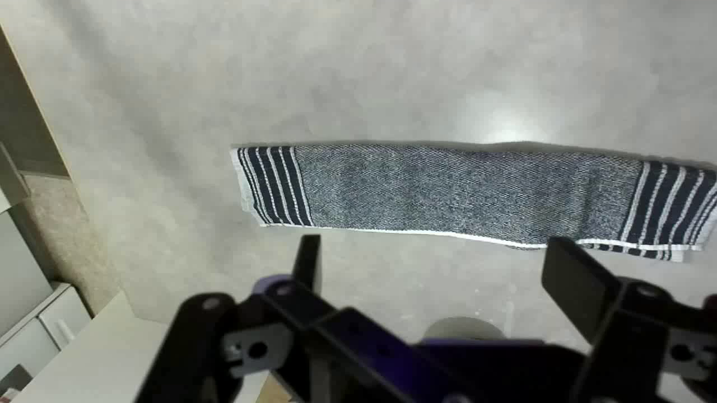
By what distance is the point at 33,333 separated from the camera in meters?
2.263

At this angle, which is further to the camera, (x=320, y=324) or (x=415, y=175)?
(x=415, y=175)

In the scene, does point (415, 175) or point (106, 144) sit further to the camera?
point (106, 144)

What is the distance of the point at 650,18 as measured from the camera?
44.3 cm

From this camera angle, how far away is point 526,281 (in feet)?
2.179

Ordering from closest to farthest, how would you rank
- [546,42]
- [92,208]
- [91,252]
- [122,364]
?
[546,42] → [92,208] → [122,364] → [91,252]

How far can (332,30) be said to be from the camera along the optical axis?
529 mm

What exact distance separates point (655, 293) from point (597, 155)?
47.6cm

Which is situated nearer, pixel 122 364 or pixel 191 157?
pixel 191 157

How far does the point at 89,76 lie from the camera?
65.6cm

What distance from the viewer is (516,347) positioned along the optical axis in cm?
9.6

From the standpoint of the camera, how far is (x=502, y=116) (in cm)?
53.5

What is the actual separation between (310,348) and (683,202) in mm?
596

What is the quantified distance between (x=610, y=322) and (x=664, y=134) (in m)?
0.526

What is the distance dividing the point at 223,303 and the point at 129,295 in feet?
3.319

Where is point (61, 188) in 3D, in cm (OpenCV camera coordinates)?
(-146.1, -7.3, 201.4)

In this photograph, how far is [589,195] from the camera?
0.540 meters

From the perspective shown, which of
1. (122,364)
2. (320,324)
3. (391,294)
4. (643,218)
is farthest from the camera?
(122,364)

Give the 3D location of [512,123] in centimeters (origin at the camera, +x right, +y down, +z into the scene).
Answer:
(19.8, -10.5, 53.6)

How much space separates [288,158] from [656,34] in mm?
485

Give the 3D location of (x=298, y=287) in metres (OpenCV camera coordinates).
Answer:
(-0.017, 0.024, 0.116)

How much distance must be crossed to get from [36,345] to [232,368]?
2.896 meters

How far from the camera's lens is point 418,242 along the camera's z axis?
2.209 ft
